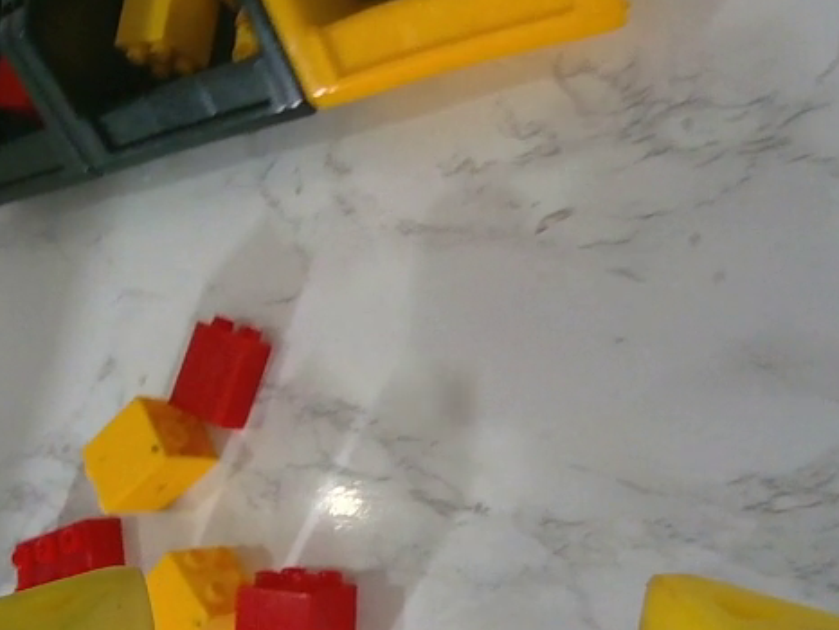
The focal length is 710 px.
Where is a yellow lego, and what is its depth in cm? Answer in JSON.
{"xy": [150, 454], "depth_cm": 28.0}
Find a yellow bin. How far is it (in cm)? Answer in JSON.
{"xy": [353, 49], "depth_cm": 26.1}
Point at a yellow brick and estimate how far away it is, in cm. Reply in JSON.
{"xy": [195, 582], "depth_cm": 26.1}
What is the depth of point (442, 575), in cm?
24.9
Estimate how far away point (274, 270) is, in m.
0.310
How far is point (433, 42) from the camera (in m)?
0.253
